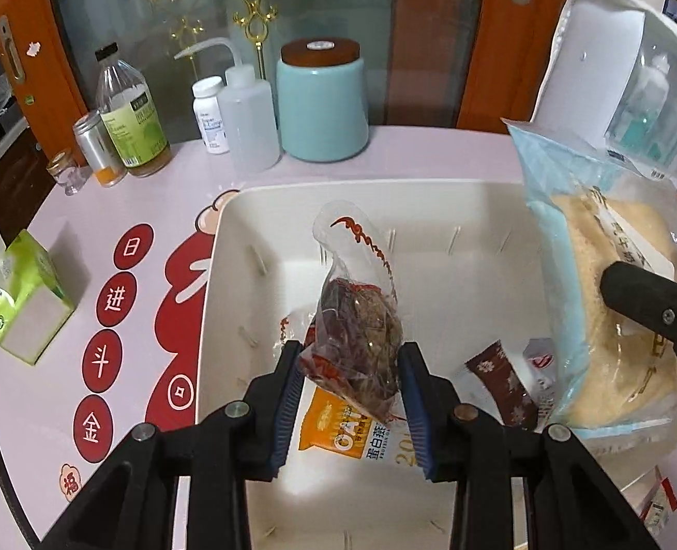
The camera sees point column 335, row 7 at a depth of 11.9 in.
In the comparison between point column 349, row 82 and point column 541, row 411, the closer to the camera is point column 541, row 411.
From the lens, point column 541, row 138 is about 4.5 in away.
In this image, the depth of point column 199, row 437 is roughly 2.5 in.
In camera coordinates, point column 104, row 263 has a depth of 11.6 in.
